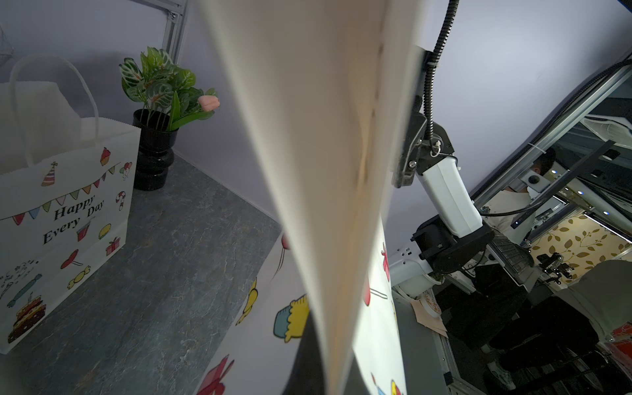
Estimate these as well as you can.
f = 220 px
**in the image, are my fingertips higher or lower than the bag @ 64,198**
The fingertips are lower in the image.

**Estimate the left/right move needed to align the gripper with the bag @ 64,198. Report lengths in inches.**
Best guess: 13 inches to the left.

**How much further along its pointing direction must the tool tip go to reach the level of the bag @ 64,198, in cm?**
About 19 centimeters, forward only.

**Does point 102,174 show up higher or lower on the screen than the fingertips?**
In the image, point 102,174 appears higher than the fingertips.

